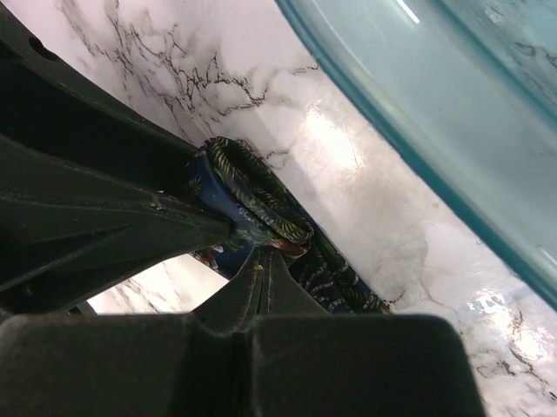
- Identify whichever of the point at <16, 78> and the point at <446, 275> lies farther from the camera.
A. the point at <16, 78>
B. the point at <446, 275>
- B
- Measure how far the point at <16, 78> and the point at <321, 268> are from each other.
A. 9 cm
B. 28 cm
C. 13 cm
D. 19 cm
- C
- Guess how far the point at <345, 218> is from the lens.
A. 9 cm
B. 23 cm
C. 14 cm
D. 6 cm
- C
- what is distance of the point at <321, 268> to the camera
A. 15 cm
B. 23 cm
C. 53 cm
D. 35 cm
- A
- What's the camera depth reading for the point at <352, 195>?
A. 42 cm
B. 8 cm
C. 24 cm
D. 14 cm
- D
